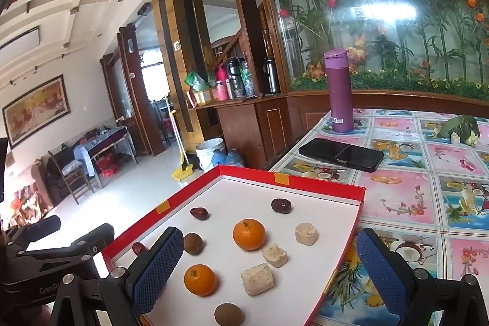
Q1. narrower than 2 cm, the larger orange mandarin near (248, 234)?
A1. No

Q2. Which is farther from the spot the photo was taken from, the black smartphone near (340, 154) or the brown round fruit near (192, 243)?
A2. black smartphone

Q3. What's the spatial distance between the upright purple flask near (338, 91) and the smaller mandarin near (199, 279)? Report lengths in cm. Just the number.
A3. 50.5

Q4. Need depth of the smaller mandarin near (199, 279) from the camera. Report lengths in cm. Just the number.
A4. 16.1

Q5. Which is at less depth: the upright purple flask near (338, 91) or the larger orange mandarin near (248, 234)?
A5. larger orange mandarin

